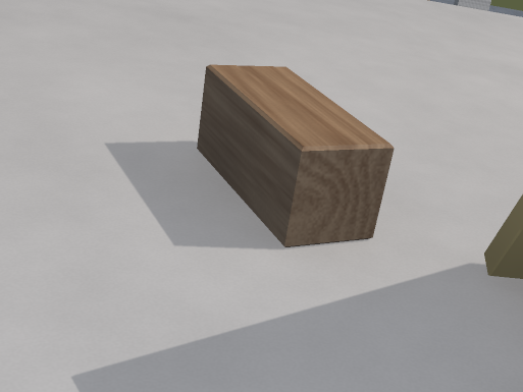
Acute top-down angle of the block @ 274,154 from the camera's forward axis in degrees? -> 29
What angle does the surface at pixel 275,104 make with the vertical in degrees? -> 90
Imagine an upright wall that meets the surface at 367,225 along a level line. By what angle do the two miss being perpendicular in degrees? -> 90
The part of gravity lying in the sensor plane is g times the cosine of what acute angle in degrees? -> 25
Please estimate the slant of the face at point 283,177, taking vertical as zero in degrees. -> 0
